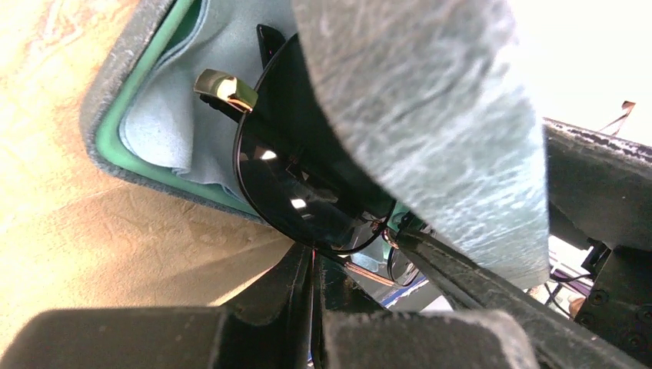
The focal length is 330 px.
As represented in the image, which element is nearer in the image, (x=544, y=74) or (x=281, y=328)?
(x=281, y=328)

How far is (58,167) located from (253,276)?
0.08m

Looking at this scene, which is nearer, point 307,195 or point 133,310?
point 133,310

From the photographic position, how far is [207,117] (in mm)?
93

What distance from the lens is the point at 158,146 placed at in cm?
8.5

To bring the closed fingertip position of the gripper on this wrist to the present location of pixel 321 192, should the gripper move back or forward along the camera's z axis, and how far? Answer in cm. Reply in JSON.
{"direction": "back", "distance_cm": 4.3}

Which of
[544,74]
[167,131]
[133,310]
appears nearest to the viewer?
[133,310]

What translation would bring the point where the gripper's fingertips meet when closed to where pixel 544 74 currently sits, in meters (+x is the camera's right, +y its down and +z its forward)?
(0.160, -0.104, 0.084)

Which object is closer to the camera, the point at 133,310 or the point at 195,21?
the point at 133,310

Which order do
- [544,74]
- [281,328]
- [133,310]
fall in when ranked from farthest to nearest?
[544,74] > [281,328] > [133,310]

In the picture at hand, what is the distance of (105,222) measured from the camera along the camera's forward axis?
9.0 centimetres

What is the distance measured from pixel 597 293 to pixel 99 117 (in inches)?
6.58

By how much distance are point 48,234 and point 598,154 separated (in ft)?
0.46

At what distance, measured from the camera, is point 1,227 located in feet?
0.25

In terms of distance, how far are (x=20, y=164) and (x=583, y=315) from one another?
17.6 cm

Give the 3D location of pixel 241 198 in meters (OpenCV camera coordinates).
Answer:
(-0.030, 0.004, 0.109)

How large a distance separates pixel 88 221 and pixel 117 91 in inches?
1.45

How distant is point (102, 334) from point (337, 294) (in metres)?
0.06

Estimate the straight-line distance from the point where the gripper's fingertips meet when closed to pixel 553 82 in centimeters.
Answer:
23.4

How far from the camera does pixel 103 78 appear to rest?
0.237ft

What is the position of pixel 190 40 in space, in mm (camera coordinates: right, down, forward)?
(-33, -35, 77)

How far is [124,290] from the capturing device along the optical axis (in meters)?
0.10

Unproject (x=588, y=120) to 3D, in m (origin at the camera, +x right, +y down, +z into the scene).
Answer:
(0.305, -0.080, 0.387)

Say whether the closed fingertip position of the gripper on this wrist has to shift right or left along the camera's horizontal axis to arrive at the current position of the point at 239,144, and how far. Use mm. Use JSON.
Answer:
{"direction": "left", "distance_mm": 17}

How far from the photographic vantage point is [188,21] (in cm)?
7.6

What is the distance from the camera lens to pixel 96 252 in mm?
92

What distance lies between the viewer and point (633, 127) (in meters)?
0.48
